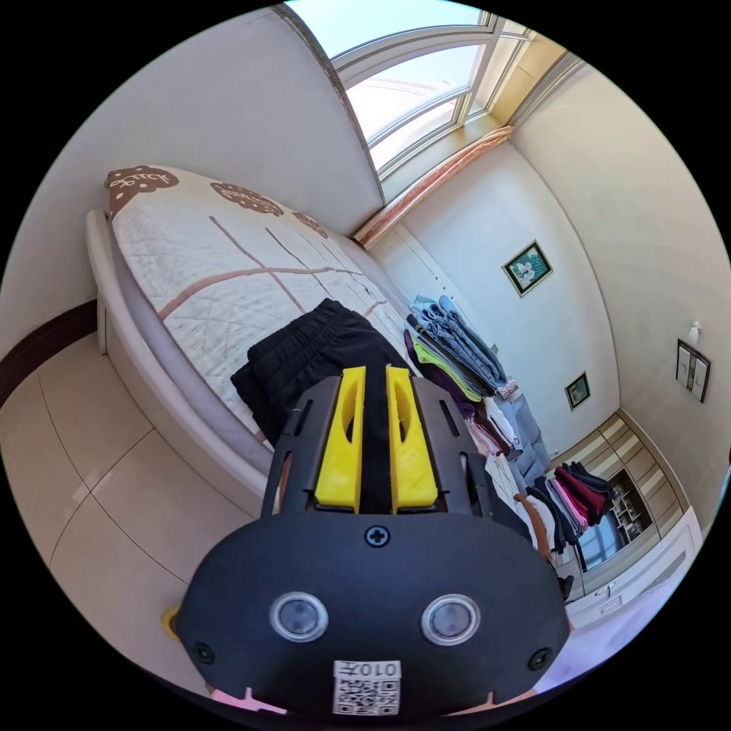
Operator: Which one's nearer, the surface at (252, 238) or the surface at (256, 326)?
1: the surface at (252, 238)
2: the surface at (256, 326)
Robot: 2
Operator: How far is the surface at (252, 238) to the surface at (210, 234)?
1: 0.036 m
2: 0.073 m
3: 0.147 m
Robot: 3
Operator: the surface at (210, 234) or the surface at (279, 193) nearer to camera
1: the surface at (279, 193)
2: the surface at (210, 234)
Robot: 2
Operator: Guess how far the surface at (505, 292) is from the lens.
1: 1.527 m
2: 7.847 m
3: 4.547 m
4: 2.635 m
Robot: 4
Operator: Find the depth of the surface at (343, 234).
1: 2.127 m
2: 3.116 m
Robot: 1
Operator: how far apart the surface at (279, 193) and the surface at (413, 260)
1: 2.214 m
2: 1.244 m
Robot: 1
